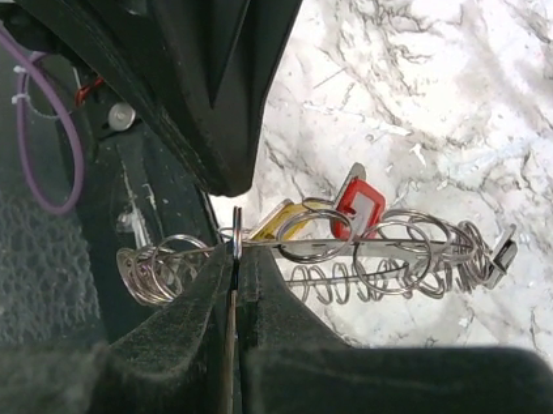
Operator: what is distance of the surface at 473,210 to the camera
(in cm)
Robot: 38.1 cm
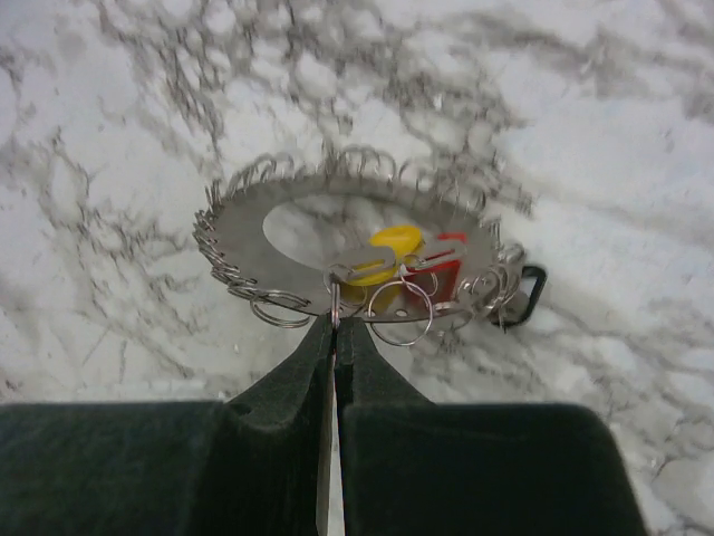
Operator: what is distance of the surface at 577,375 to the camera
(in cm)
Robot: 22.6 cm
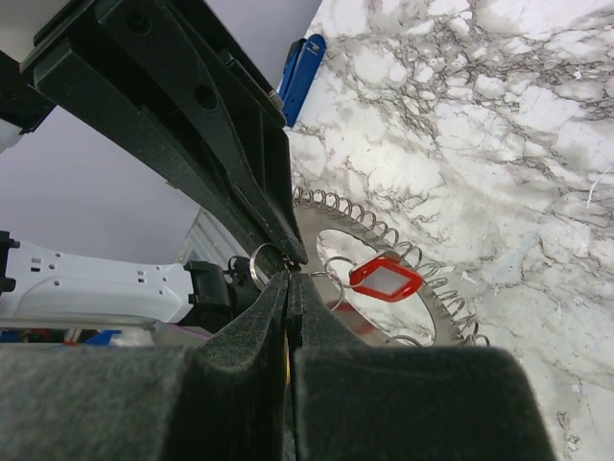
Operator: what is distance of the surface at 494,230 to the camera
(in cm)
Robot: 38.5 cm
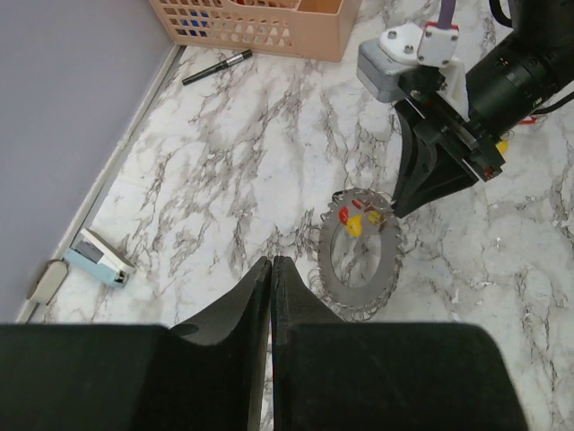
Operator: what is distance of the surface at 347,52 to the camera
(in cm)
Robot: 57.1 cm
